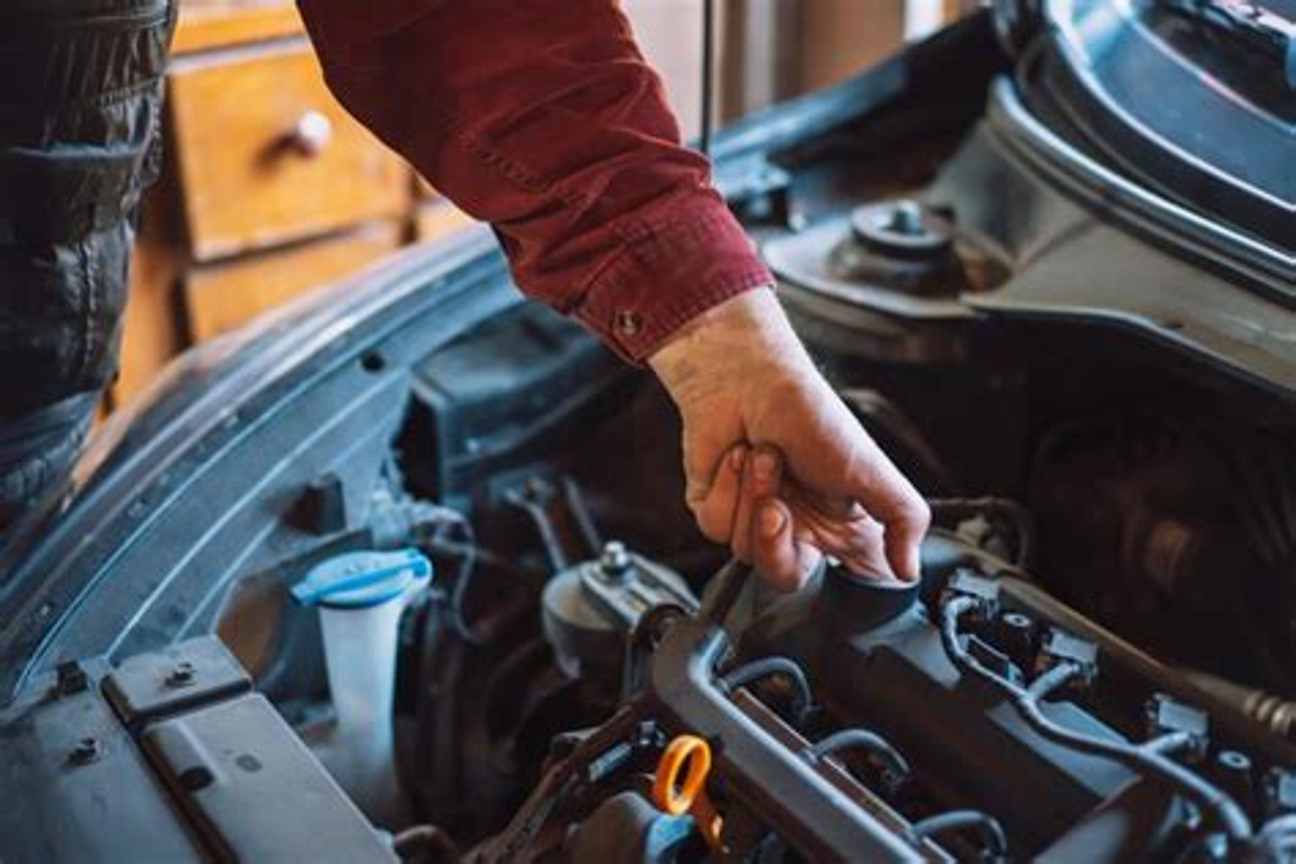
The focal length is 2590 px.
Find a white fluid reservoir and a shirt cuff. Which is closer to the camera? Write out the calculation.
White fluid reservoir: at (362, 665), depth ≈ 159.2 cm
Shirt cuff: at (671, 277), depth ≈ 140.2 cm
Comparison: 140.2 < 159.2
Answer: shirt cuff
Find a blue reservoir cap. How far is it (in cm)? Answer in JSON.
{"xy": [362, 578], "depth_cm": 156.8}
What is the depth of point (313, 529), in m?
1.663
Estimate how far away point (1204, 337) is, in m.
1.557
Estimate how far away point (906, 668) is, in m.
1.372
